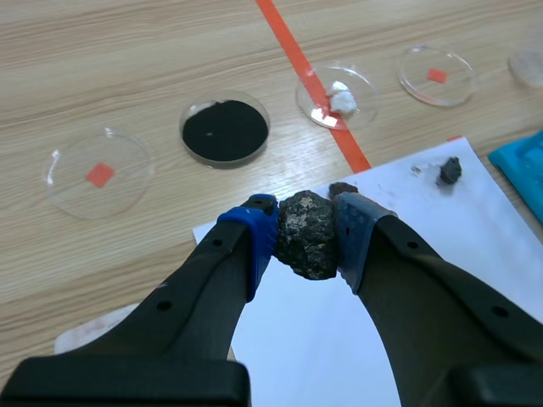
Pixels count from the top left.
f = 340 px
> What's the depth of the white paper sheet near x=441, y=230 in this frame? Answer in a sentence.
The range from the camera to the white paper sheet near x=441, y=230 is 30.0 centimeters.
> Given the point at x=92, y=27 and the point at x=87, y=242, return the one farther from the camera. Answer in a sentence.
Depth comparison of the point at x=92, y=27 and the point at x=87, y=242: the farther is the point at x=92, y=27.
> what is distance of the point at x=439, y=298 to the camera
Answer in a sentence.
The distance between the camera and the point at x=439, y=298 comes out to 8.0 centimeters.
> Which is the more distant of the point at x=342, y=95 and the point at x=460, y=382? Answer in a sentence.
Of the point at x=342, y=95 and the point at x=460, y=382, the camera is farther from the point at x=342, y=95.
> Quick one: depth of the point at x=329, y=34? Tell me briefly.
The depth at the point at x=329, y=34 is 40.0 centimeters.
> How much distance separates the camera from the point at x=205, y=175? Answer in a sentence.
From where the picture was taken, the point at x=205, y=175 is about 30.3 centimeters away.
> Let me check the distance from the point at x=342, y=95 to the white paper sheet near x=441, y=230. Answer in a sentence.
The Euclidean distance from the point at x=342, y=95 to the white paper sheet near x=441, y=230 measures 16.3 centimeters.
